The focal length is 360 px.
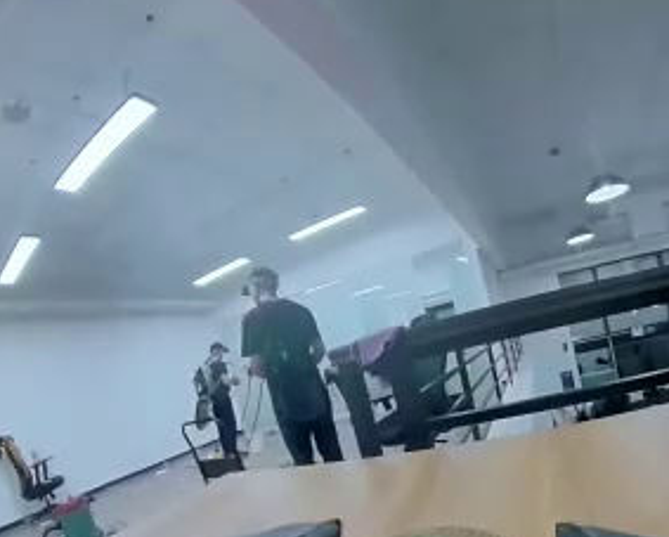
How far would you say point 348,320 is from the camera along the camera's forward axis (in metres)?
5.958

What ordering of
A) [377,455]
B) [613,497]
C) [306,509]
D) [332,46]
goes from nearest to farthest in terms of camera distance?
[613,497] < [306,509] < [377,455] < [332,46]

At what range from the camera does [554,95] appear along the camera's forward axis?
318.9cm

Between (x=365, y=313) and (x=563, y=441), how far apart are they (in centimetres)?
541.4

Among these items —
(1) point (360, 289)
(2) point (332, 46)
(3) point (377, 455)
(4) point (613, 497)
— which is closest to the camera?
(4) point (613, 497)

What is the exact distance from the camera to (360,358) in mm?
864

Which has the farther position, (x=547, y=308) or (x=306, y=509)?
(x=547, y=308)

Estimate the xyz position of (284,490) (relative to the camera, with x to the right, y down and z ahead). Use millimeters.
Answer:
(-125, 441, 660)

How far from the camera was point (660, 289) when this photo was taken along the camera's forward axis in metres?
0.539

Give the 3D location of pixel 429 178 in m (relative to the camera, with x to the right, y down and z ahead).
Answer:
(0.715, -0.730, 2.810)

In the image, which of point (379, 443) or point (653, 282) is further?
point (379, 443)

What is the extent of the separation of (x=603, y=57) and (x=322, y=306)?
517.3cm

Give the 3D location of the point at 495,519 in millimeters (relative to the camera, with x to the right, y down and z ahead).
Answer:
(172, 288, 314)

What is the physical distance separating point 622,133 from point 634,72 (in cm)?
103.6

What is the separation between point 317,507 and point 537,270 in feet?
20.075

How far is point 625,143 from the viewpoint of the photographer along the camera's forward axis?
366.8 centimetres

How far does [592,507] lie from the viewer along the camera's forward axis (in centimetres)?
25.5

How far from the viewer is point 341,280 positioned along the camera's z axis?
612.2cm

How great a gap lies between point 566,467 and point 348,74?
5.759 feet

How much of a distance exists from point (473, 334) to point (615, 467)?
46.1 centimetres

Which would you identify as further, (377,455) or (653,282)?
(377,455)

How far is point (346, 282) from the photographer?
607.7 centimetres

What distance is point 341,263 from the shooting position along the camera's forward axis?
6213 mm
